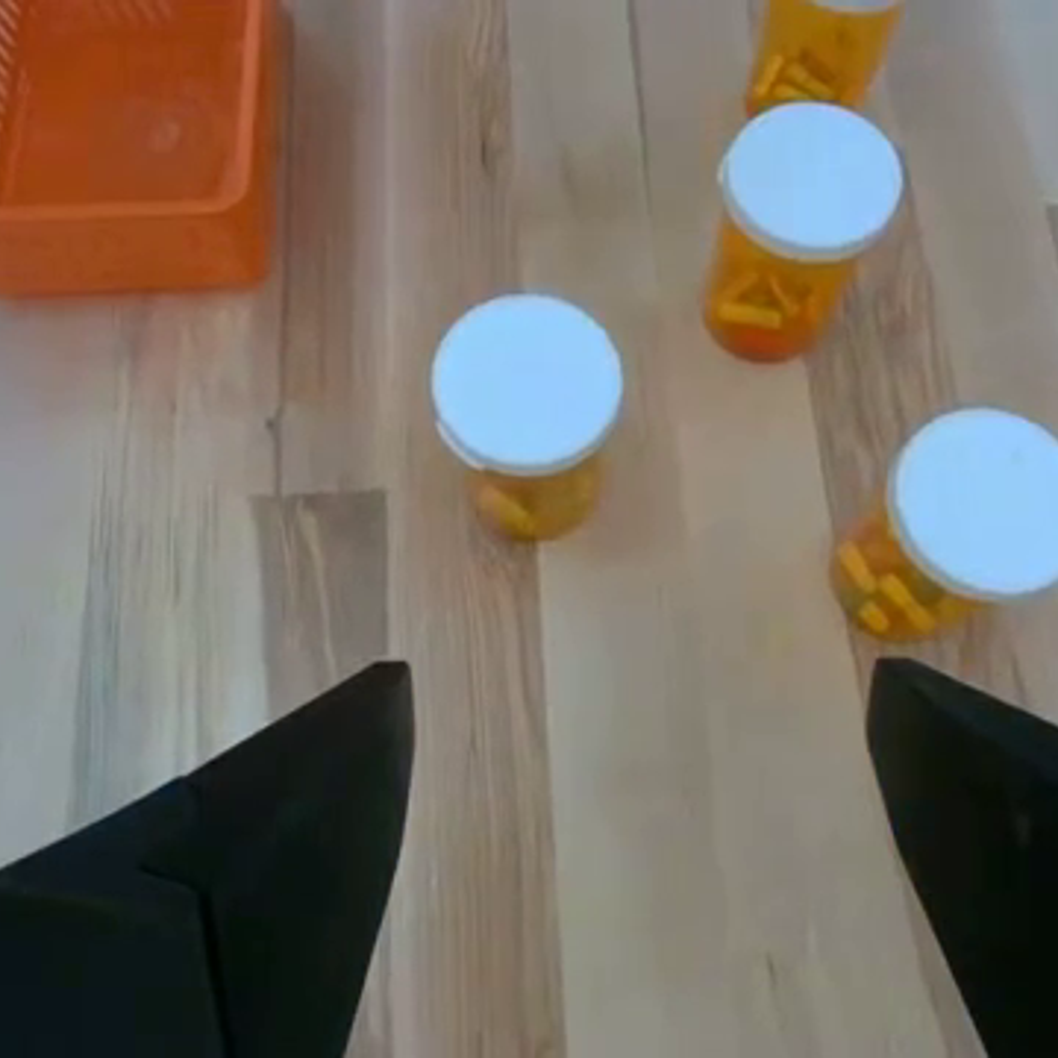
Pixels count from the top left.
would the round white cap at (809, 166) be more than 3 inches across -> no
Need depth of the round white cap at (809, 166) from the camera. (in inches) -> ~9.6 inches
